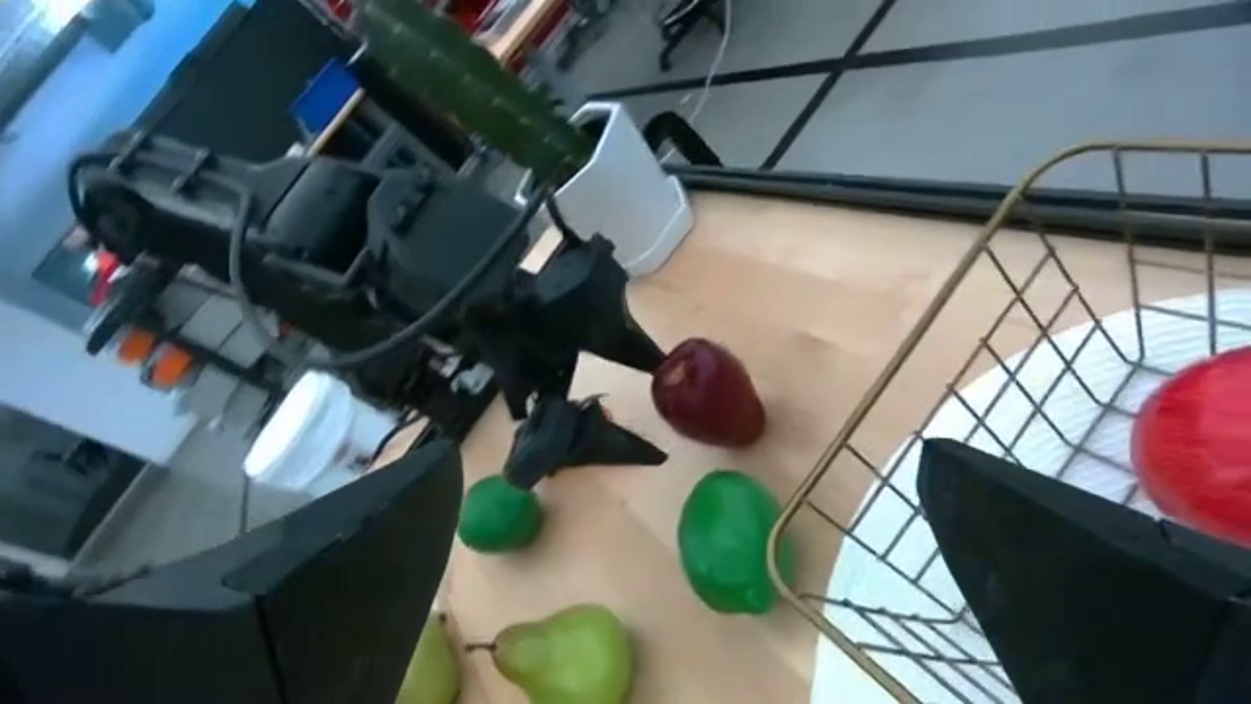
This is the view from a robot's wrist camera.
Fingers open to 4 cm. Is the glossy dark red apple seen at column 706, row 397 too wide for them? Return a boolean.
True
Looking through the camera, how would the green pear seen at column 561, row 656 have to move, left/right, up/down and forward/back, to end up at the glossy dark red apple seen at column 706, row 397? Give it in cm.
9.2 cm to the right / 15.8 cm up / 2.7 cm forward.
